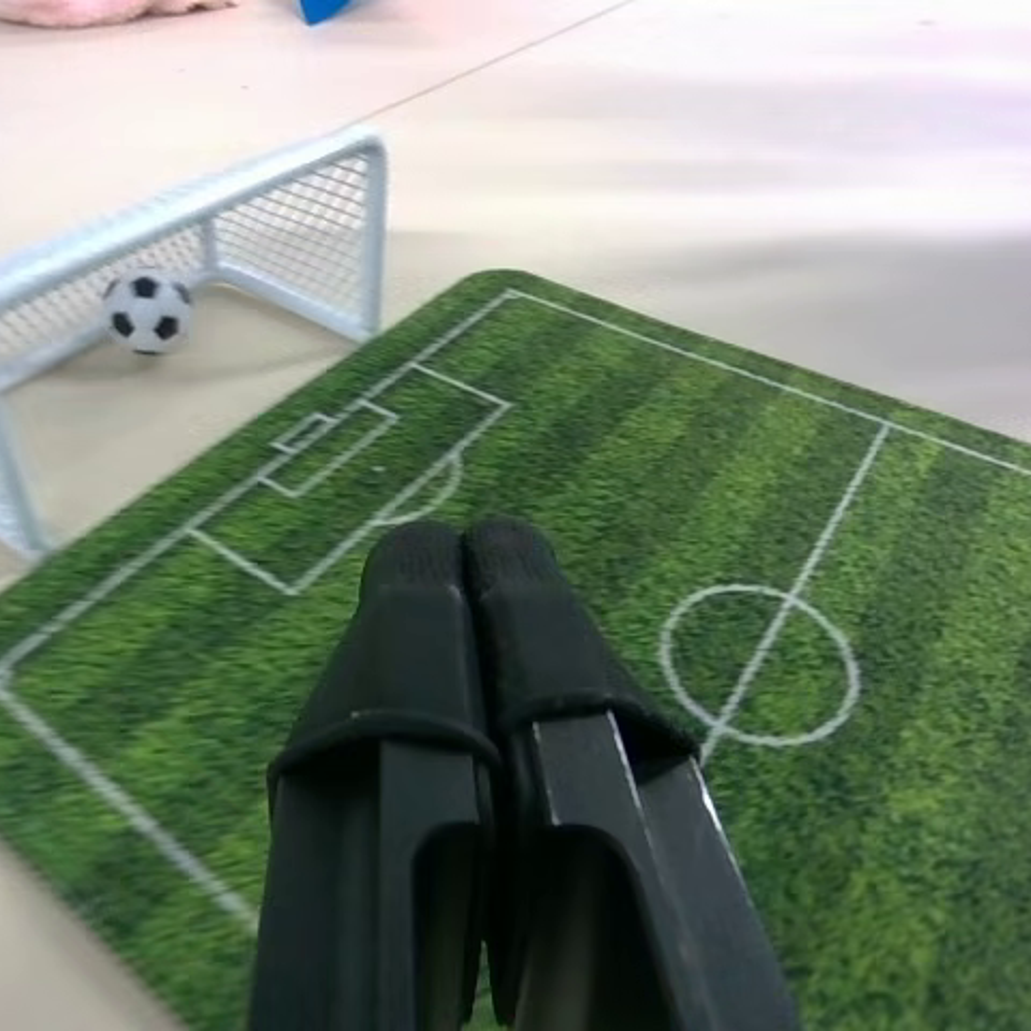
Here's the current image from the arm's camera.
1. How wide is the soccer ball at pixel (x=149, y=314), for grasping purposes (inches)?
I'd put it at 0.9 inches.
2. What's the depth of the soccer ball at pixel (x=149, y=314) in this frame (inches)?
I'd say 8.7 inches.
